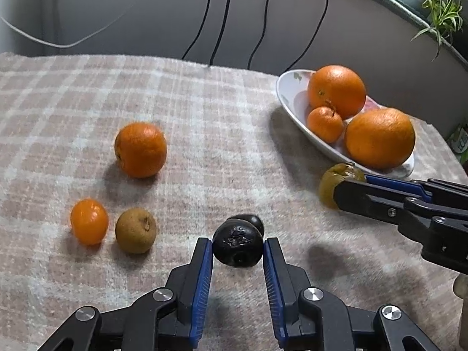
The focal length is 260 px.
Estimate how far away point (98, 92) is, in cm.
22.1
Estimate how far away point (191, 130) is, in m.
0.222
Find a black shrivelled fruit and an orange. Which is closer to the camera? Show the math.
Black shrivelled fruit: at (237, 240), depth ≈ 11.6 cm
Orange: at (138, 143), depth ≈ 15.7 cm
Comparison: 11.6 < 15.7
Closer to the camera: black shrivelled fruit
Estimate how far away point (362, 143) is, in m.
0.221
